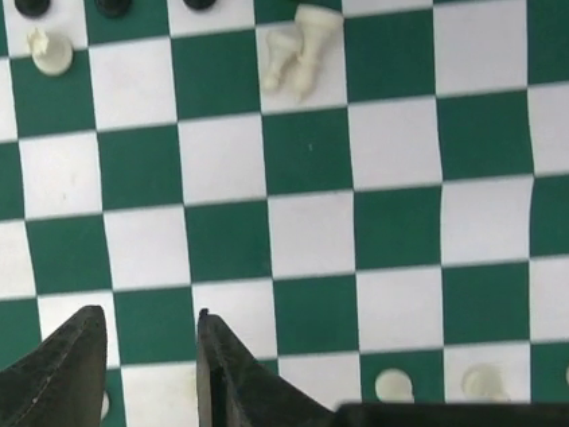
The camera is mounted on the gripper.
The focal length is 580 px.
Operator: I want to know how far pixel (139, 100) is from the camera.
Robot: 10.0 inches.
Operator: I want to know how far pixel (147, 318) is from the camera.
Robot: 10.3 inches.
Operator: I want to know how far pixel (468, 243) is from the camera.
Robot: 10.7 inches.
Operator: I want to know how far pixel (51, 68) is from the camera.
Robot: 9.7 inches.
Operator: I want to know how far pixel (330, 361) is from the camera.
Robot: 10.6 inches.
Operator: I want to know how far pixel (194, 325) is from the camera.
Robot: 10.3 inches.
